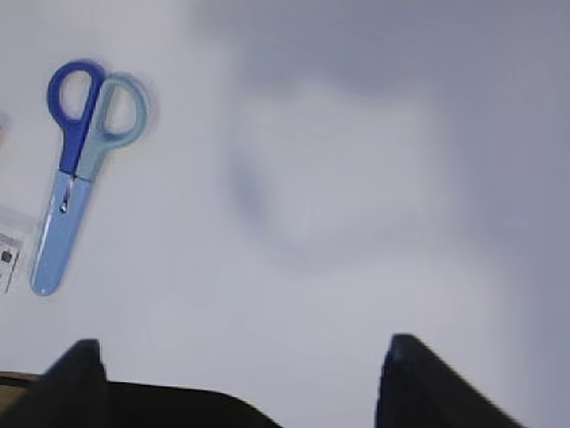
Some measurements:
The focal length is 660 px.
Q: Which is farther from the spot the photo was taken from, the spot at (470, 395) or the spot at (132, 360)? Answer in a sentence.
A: The farther one is the spot at (132, 360).
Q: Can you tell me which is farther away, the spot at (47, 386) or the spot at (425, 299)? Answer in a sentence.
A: The spot at (425, 299) is further away.
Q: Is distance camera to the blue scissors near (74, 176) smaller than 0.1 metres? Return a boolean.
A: False
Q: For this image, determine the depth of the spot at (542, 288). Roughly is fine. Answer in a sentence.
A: It's 0.30 metres away.
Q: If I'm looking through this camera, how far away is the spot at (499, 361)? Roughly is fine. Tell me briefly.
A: Estimated at 0.31 metres.
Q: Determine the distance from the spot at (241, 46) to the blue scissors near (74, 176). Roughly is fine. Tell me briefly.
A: Estimated: 0.10 metres.
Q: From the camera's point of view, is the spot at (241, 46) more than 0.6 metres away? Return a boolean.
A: False
